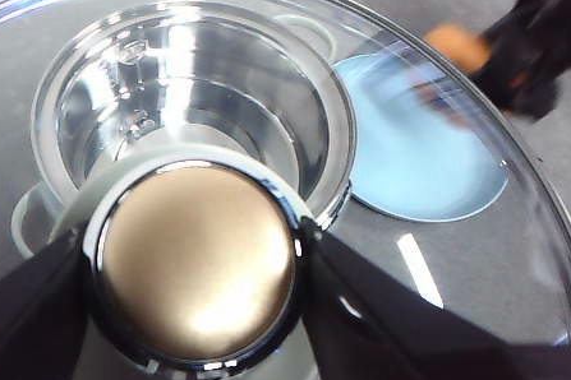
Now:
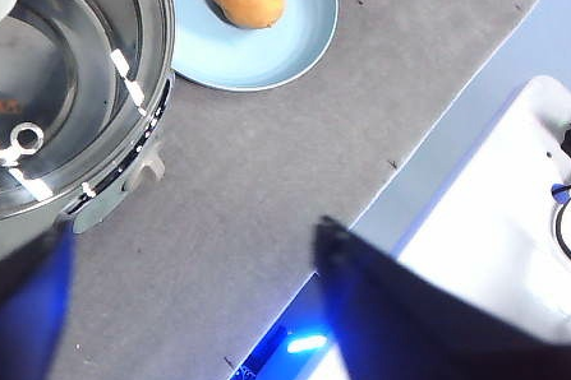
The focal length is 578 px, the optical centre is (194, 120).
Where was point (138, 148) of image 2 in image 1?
hidden
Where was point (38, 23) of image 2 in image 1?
[241, 137]
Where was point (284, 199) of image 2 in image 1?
hidden
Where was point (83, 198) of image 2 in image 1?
hidden
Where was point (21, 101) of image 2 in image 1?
hidden
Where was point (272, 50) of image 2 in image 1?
[447, 192]
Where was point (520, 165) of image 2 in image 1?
out of view
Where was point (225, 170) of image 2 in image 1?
hidden
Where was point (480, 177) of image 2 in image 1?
out of view
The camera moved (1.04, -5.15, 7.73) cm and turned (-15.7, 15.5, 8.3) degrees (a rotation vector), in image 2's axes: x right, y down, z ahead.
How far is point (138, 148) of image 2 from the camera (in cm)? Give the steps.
Same point in image 1: hidden, so can't triangulate
Depth by eye ≈ 33.2 cm
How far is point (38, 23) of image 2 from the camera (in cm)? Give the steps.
Same point in image 1: (241, 137)
Lens distortion: small
With the camera's turn undone = (241, 137) rotated by (15.7, -15.5, -8.3) degrees = (72, -21)
Disparity in y = -21 - 23 = -44 px
Pixels from centre = -21 - 120 = -141 px
Depth = (focal length · move down - pixels from centre · move ahead) / disparity = (578 · (-5.15) - (-141) · 7.73) / (-44) = (-2976.7 - (-1089.93)) / (-44) = -1886.77 / (-44) = 42.9 cm
